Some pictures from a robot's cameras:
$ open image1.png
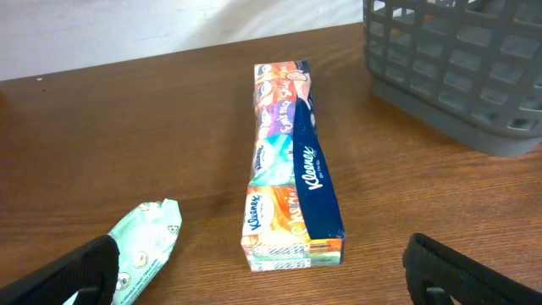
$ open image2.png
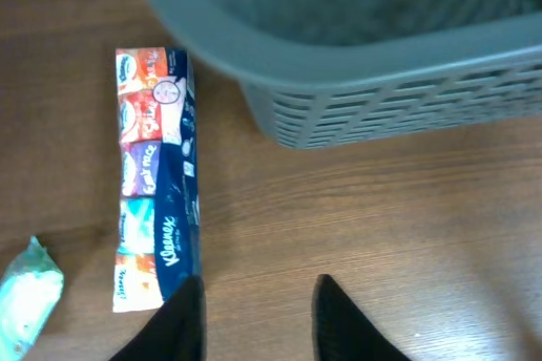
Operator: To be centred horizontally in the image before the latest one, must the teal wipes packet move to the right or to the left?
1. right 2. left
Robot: 1. right
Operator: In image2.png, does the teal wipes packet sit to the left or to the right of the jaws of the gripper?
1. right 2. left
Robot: 2. left
